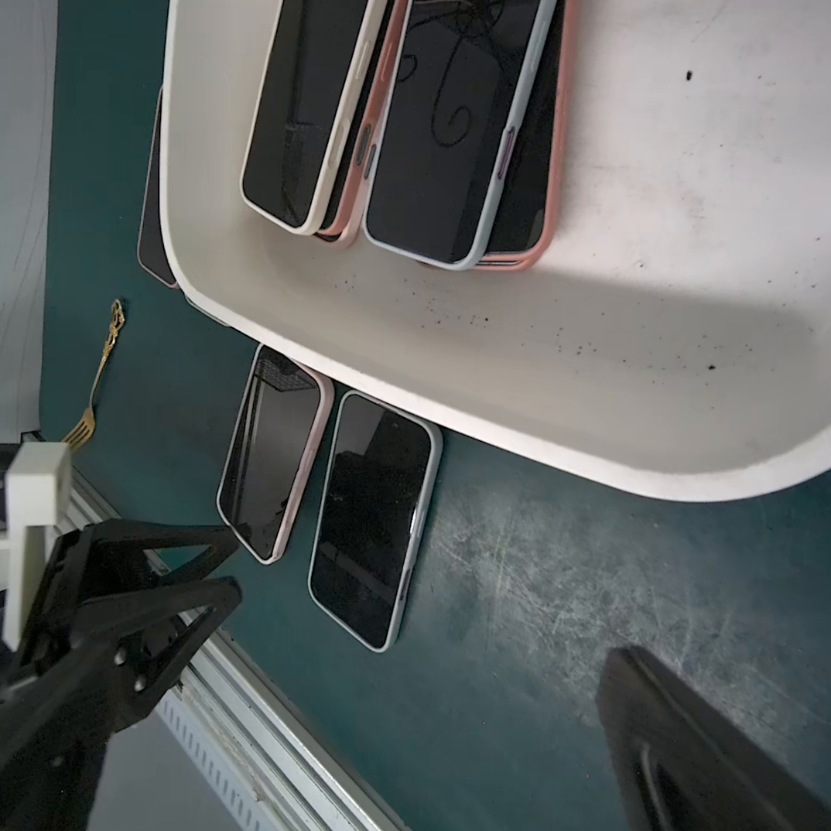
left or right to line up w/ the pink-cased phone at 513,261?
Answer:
right
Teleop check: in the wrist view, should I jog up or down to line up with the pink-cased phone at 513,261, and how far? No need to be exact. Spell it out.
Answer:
three centimetres up
